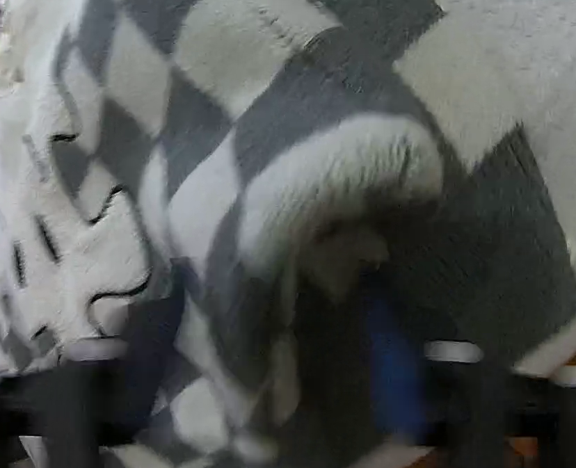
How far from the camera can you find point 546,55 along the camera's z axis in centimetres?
15.2

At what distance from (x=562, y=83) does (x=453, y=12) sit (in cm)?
6.1

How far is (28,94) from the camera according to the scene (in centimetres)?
40.7

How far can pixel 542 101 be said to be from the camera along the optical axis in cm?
15.8

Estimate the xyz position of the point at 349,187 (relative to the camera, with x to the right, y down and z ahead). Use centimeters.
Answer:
(1.3, -1.0, 9.2)

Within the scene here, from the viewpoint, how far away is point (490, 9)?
16.1cm

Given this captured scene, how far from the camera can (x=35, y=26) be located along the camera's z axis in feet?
1.248

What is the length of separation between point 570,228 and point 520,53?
0.260 feet

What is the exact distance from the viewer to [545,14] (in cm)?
14.7

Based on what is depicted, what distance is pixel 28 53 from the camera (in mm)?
400

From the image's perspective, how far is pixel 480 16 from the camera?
16.5 centimetres

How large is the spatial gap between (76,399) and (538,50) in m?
0.202

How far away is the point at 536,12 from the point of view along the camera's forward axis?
14.9cm

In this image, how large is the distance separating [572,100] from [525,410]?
143 millimetres

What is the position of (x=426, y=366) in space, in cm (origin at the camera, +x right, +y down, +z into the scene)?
(2.6, 2.6, 7.7)

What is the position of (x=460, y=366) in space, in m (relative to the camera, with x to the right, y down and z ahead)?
(0.032, 0.026, 0.074)
